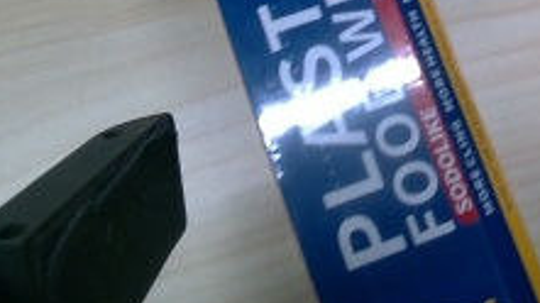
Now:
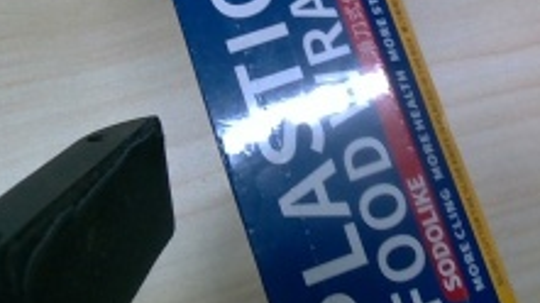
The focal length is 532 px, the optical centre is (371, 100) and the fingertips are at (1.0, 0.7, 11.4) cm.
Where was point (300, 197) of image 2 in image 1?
[320, 127]
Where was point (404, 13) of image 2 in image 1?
out of view
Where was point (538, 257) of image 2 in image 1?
out of view
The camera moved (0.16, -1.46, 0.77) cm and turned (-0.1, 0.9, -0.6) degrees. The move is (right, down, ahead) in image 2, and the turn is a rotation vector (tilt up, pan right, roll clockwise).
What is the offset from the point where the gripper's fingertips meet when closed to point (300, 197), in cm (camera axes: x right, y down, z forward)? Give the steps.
Same point in image 1: (320, 127)
Lens distortion: small
Corrected for the turn = (320, 127) rotated by (0.1, -0.9, 0.6) degrees = (311, 126)
Parallax in y = 126 - 197 = -71 px
Pixels from centre = 126 - 100 = 26 px
Depth = (focal length × move down - pixels from centre × move ahead) / parallax = (532 × (-1.46) - 26 × 0.77) / (-71) = (-776.72 - 20.02) / (-71) = -796.74 / (-71) = 11.2 cm
Right of the camera = (x - centre x) × depth / focal length = (300 - 371) × 11.2 / 532 = -1.5 cm
Down from the camera = (y - centre y) × depth / focal length = (197 - 100) × 11.2 / 532 = 2.0 cm
Offset = (right, down, depth) - fingertips = (-1.5, 2.0, 11.2) - (1.0, 0.7, 11.4) = (-2.5, 1.3, -0.2) cm
Between the fingers? maybe
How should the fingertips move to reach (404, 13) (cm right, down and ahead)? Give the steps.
Same point in image 1: out of view, so can't triangulate
Estimated depth ≈ 12.4 cm
Right of the camera = (x - centre x) × depth / focal length = (404 - 371) × 12.4 / 532 = 0.8 cm
Down from the camera = (y - centre y) × depth / focal length = (13 - 100) × 12.4 / 532 = -2.0 cm
Offset = (right, down, depth) - fingertips = (0.8, -2.0, 12.4) - (1.0, 0.7, 11.4) = (-0.2, -2.7, 1.0) cm
Between the fingers? no
